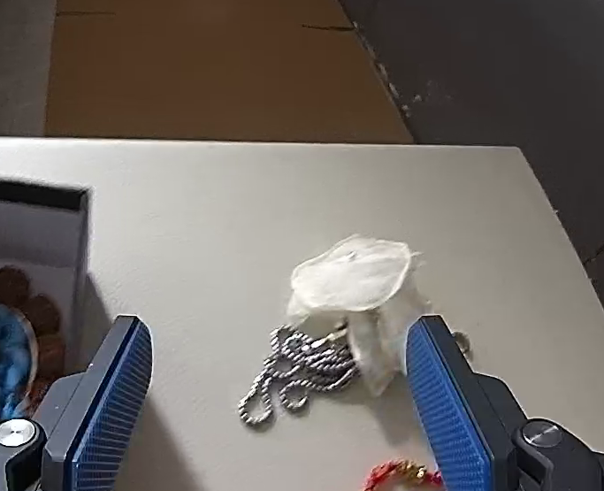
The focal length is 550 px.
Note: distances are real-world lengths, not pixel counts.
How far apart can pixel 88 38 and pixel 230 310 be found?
3.021 ft

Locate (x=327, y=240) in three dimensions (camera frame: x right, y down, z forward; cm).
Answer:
(1.4, -0.3, 29.6)

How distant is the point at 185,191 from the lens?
28.3 centimetres

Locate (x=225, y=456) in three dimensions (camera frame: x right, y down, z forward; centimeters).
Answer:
(-3.1, 9.0, 21.8)

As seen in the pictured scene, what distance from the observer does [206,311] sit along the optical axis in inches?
9.90

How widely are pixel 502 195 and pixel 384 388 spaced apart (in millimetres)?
181

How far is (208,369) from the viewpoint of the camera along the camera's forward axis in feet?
0.78

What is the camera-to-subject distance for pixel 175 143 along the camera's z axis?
0.30 meters

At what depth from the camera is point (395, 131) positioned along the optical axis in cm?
108.3

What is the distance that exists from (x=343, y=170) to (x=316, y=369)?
13.1cm

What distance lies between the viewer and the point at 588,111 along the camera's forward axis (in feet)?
2.27

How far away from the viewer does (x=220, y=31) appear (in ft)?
3.60

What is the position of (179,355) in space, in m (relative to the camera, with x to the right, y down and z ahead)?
(-0.054, 0.050, 0.236)

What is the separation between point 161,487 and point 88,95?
2.774 feet

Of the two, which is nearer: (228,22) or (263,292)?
(263,292)

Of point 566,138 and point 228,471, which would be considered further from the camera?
point 566,138

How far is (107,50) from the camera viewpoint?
3.161ft

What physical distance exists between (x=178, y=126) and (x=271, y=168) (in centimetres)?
66.2

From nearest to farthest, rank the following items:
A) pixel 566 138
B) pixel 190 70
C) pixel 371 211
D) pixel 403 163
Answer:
pixel 371 211 → pixel 403 163 → pixel 566 138 → pixel 190 70

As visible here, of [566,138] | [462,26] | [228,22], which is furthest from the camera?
[228,22]

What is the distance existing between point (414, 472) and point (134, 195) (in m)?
0.20

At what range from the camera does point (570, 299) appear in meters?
0.33

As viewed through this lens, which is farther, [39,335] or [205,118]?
[205,118]
